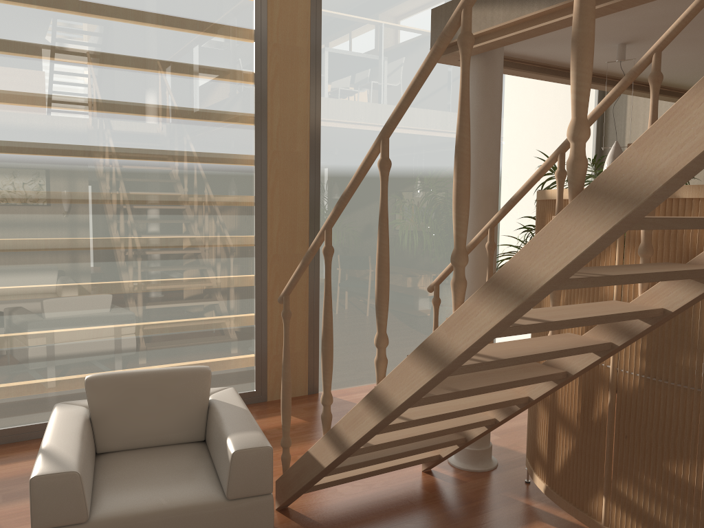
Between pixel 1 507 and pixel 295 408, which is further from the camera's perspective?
pixel 295 408

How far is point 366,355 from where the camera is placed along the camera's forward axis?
5292 mm

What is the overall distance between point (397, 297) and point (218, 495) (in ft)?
10.4

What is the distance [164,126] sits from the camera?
13.9 feet

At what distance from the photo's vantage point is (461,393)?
2.34 metres

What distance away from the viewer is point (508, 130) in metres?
5.91

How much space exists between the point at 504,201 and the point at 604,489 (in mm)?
3677

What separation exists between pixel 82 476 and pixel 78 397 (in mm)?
2068

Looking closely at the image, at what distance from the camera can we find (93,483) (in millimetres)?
2532

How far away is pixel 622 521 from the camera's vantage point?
2625mm

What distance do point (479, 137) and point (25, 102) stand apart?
9.17 ft

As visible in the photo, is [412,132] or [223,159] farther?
[412,132]

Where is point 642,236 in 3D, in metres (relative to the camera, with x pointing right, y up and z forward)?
(1.11, 0.11, 2.33)

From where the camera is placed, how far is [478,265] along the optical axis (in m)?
3.53

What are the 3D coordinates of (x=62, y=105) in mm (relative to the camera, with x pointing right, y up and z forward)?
(-1854, 1016, 3910)

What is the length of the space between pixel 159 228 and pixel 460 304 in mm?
2978

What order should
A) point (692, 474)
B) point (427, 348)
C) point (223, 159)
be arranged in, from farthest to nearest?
point (223, 159)
point (692, 474)
point (427, 348)

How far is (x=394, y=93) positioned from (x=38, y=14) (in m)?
2.72

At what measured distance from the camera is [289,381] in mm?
2994

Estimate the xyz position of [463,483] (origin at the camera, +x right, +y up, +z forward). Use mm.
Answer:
(628, -1236, 3429)

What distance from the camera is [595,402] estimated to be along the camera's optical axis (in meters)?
2.74

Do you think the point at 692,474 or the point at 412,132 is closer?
the point at 692,474

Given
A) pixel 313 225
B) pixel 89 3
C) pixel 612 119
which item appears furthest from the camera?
pixel 612 119
